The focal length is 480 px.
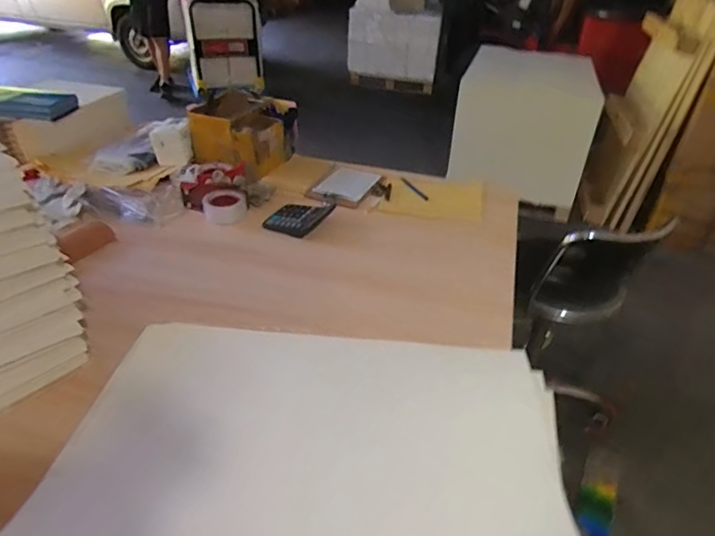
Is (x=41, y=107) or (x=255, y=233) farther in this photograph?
(x=41, y=107)

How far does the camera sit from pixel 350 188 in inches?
49.45

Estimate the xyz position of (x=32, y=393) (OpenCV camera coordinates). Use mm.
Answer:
(-454, 176, 728)

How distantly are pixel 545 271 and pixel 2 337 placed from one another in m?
1.028

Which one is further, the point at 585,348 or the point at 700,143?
the point at 700,143

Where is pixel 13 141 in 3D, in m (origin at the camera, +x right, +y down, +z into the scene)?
(-0.854, -0.321, 1.280)

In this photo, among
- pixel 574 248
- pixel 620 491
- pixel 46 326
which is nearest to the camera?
pixel 46 326

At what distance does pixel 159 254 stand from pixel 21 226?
304 mm

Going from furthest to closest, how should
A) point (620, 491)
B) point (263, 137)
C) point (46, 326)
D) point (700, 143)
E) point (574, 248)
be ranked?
1. point (700, 143)
2. point (620, 491)
3. point (263, 137)
4. point (574, 248)
5. point (46, 326)

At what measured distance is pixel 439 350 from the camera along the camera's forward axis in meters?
0.683

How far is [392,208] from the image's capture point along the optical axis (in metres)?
1.214

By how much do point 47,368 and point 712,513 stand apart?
178.8 cm

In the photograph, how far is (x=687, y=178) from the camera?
2.298 metres

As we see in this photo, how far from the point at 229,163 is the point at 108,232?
0.338 meters

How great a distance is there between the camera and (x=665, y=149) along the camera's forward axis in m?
2.340

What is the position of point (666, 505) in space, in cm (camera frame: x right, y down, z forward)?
(97.9, 74.7, 146.9)

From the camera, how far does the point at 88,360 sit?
2.539ft

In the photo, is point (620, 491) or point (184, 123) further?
point (620, 491)

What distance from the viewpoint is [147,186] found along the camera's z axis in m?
1.236

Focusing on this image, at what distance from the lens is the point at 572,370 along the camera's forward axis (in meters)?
1.773

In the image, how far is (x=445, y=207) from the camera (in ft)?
4.005

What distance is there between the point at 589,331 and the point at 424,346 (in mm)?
1323

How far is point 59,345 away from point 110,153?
2.353 feet
